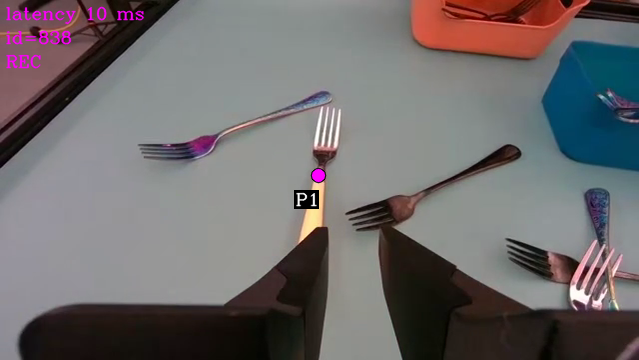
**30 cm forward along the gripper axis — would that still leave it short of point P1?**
no

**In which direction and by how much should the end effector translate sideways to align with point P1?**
left by 1.4 cm

